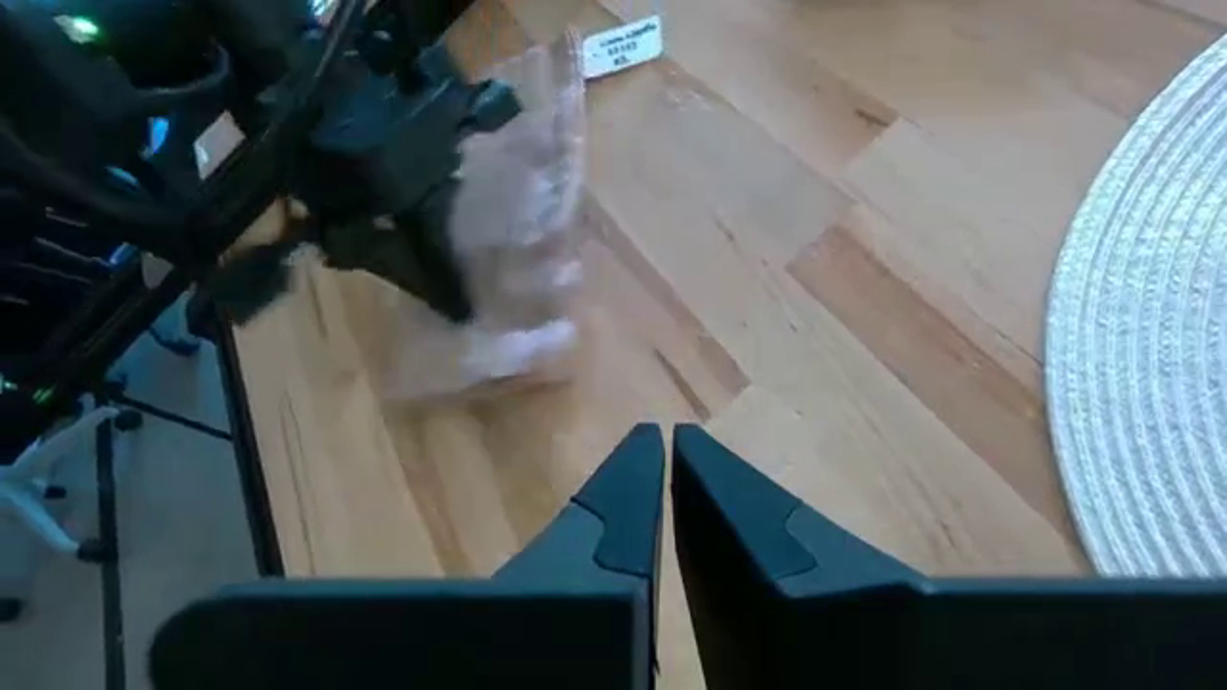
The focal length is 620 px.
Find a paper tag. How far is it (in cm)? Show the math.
Location: (624, 46)
Edge pixels: (584, 60), (662, 34)
Size in pixels = √((662 - 584)² + (60 - 34)²) = 82 px
Actual size ≈ 5.3 cm
Depth = focal length × actual size / size in pixels = 620 × 5.3 / 82 = 40.1 cm
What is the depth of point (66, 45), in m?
0.192
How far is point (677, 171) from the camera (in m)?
0.330
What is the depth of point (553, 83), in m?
0.403
